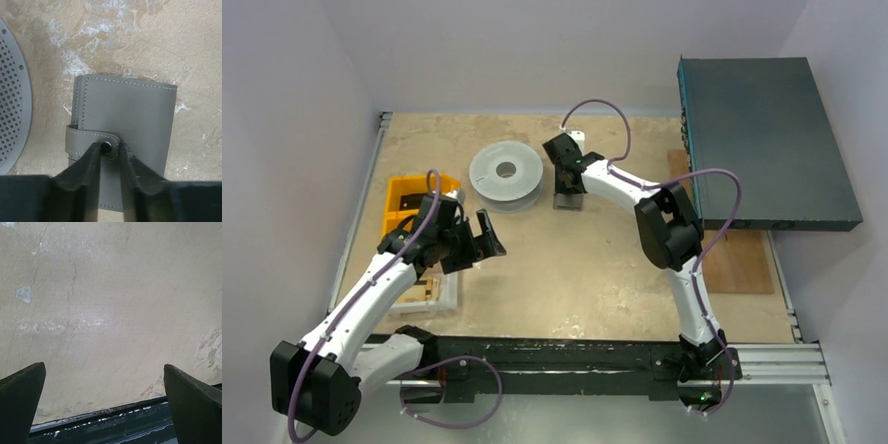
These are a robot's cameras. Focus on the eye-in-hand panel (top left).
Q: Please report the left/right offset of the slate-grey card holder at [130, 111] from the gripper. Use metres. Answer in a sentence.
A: The lateral move that lines the hand up with the slate-grey card holder at [130, 111] is 0.015 metres to the right.
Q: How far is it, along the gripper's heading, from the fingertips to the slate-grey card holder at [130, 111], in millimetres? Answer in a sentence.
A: Along where the gripper points, the separation between its tips and the slate-grey card holder at [130, 111] is 23 millimetres.
